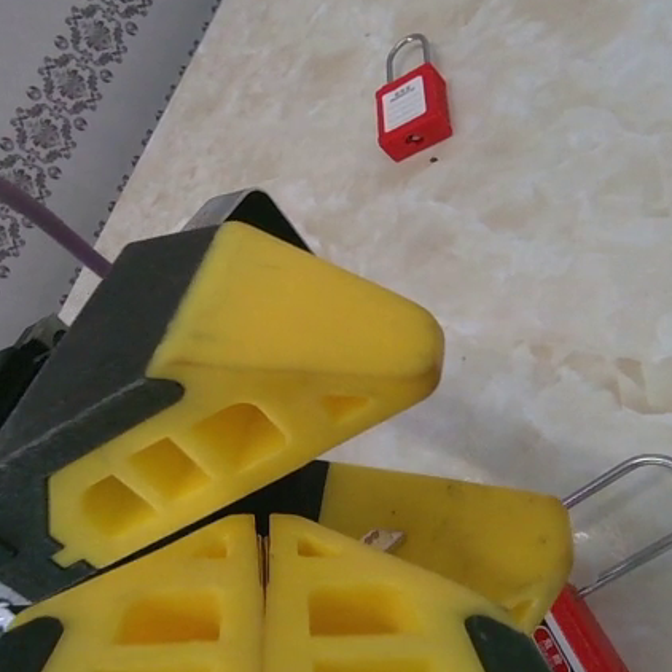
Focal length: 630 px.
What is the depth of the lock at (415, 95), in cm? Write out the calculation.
Actual size ≈ 4.1 cm
Edge pixels: (377, 101), (444, 91)
Size in pixels = sqrt((444 - 377)^2 + (101 - 91)^2) = 68 px
Distance from the camera = focal length * actual size / size in pixels = 630 * 4.1 / 68 = 38.0 cm
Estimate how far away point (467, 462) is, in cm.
28.2
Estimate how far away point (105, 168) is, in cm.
70.4
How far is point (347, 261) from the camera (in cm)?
38.1
